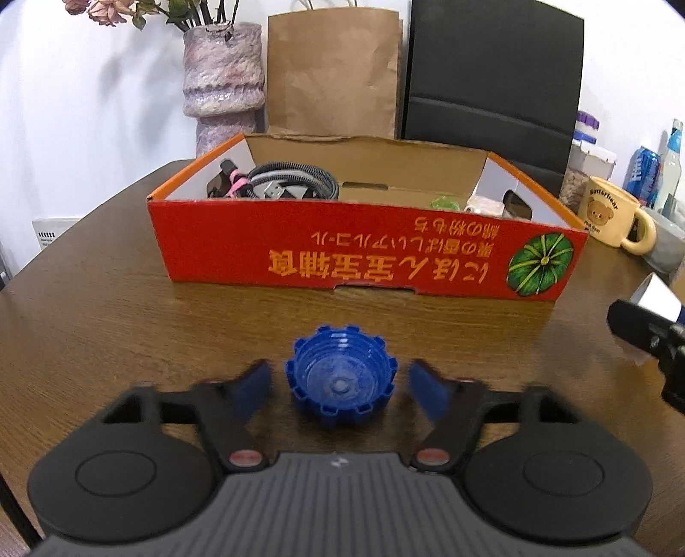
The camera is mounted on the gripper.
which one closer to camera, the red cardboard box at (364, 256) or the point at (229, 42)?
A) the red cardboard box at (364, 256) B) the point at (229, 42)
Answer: A)
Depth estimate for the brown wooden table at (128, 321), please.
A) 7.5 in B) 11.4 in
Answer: A)
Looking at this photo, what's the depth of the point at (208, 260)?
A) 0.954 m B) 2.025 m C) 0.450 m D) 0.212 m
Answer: D)
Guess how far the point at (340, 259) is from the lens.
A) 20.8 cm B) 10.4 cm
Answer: A)
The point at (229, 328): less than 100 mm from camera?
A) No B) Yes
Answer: A)
